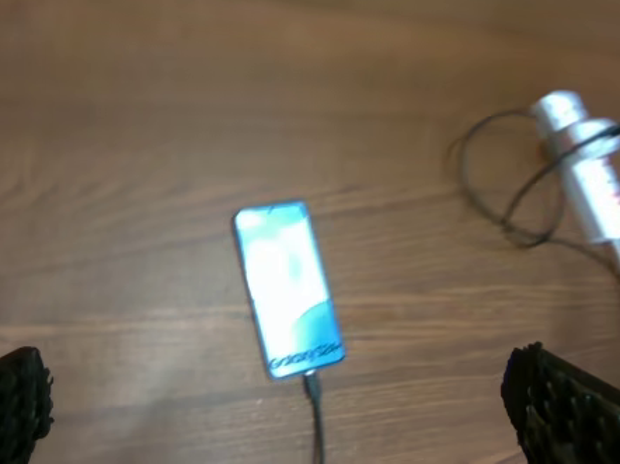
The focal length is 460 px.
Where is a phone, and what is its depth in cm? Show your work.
Position in the image: (299, 330)
Edges: (269, 205), (308, 371)
Apparent size = √((308 - 269)² + (371 - 205)²) = 171 px
True size ≈ 15.6 cm
Depth = focal length × true size / apparent size = 460 × 15.6 / 171 = 42.0 cm
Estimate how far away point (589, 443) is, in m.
0.072
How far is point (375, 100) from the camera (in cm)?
54.6
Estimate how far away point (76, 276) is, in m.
0.380
